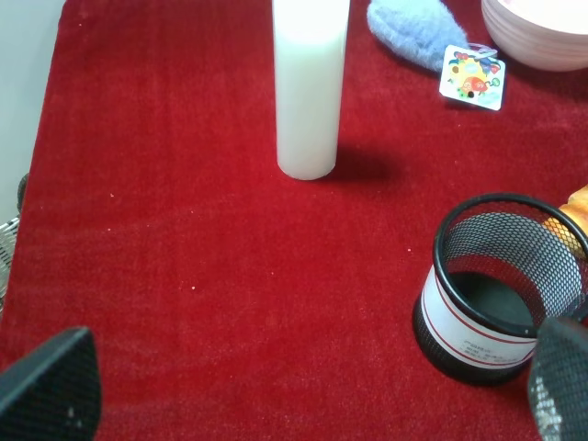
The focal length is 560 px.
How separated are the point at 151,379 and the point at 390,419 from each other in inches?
6.16

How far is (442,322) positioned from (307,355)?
0.097 m

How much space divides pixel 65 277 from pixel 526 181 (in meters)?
0.364

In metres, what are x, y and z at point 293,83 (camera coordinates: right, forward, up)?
(-0.004, 0.371, 0.094)

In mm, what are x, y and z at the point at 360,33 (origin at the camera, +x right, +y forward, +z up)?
(61, 556, 189)

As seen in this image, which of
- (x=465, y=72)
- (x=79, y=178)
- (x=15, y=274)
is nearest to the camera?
(x=15, y=274)

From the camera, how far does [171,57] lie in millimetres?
536

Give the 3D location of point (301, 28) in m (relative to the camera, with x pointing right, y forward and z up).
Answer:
(0.002, 0.338, 0.118)

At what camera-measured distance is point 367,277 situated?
407mm

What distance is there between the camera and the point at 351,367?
371mm

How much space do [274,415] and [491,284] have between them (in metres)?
0.174

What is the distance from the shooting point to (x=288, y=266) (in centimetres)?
41.2

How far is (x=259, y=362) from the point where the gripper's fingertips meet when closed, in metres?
0.258

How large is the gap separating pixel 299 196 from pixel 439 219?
112 millimetres

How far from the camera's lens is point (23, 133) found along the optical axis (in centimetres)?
78.6

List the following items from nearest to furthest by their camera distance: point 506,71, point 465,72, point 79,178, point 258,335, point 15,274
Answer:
point 258,335 → point 15,274 → point 79,178 → point 465,72 → point 506,71

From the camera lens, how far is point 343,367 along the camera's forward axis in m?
0.371

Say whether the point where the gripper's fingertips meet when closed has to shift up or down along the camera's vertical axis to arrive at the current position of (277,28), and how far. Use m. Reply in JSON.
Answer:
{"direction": "up", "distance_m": 0.152}

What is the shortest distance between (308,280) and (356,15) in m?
0.307

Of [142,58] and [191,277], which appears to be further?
[142,58]

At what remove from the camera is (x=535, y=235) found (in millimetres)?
343

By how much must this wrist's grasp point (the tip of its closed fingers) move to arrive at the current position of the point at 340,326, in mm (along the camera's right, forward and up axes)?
(25, 262, -41)

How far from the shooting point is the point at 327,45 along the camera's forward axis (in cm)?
34.8

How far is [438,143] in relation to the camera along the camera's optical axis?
47.7 centimetres

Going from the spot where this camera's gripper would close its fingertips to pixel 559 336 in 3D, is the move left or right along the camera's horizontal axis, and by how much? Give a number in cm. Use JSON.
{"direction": "right", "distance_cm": 4.9}

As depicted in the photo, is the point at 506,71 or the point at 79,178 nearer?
the point at 79,178

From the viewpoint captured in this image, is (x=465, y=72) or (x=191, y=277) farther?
(x=465, y=72)
